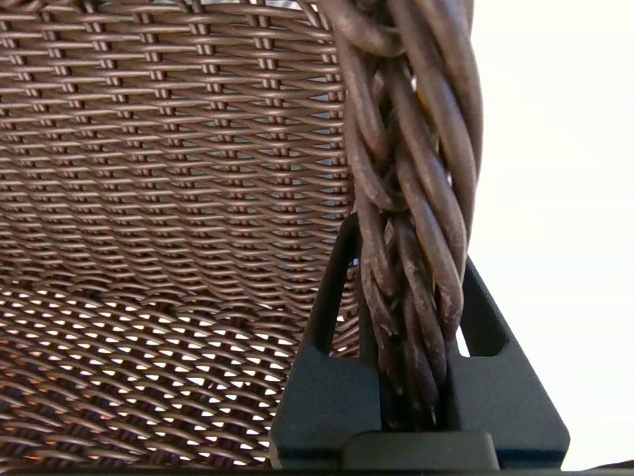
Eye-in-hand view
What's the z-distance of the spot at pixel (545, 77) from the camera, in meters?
Roughly 0.175m from the viewpoint.
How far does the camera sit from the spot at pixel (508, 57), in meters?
Close to 0.176m.
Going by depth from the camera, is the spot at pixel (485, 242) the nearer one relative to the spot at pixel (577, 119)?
no
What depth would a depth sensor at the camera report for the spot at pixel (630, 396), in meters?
Looks like 0.239m.
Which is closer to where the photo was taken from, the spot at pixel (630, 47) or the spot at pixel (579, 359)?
The closer one is the spot at pixel (630, 47).
